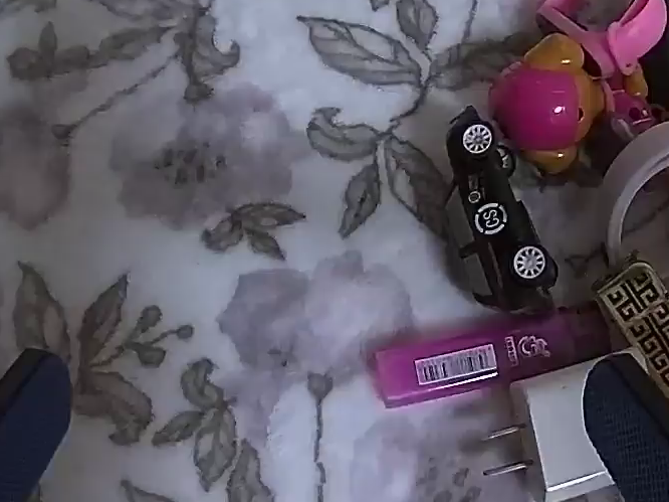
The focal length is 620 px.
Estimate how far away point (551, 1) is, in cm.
23.6
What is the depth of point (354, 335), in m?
0.204
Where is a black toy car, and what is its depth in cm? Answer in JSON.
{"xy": [509, 270], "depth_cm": 18.1}
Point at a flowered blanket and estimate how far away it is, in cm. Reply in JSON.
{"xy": [35, 60], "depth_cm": 25.7}
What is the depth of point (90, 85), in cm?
24.9
